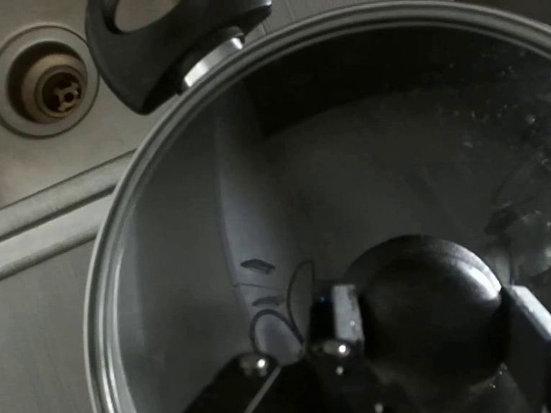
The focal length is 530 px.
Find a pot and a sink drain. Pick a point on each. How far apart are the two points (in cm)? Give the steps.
Pot: pixel (410, 118), depth ≈ 22.9 cm
Sink drain: pixel (44, 73), depth ≈ 55.9 cm
Offset across the image ≈ 36.2 cm
Depth offset = 55.9 − 22.9 = 33.0 cm
Straight-line distance = √(offset across the image² + depth offset²) = √(36.2² + 33.0²) = 49.0 cm
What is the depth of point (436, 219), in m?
0.225
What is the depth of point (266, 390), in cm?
11.1
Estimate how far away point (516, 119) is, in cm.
22.5
